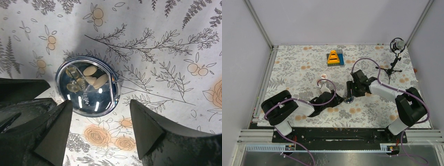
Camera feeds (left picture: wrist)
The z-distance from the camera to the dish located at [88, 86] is 6.5 inches.
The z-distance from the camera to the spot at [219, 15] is 5.0 inches.
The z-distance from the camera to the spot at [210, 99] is 6.3 inches.
